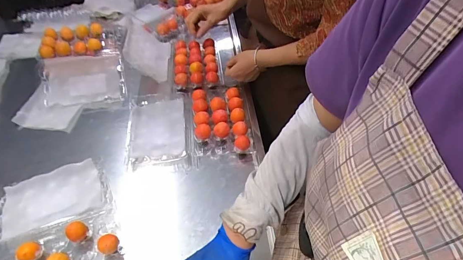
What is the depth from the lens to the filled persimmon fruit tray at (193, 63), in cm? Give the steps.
Opposite edges: (194, 40), (194, 88)
True span across the view ≈ 14.0 cm
Span in pixels = 88 − 40 = 48 px
Focal length ≈ 300 px
Depth = focal length × true span ÷ span in pixels = 300 × 14.0 ÷ 48 = 87.5 cm
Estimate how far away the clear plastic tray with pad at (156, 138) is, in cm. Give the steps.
Opposite edges: (157, 101), (156, 164)
True span across the view ≈ 15.8 cm
Span in pixels = √((157 − 156)² + (164 − 101)²) = 63 px
Depth = focal length × true span ÷ span in pixels = 300 × 15.8 ÷ 63 = 75.2 cm
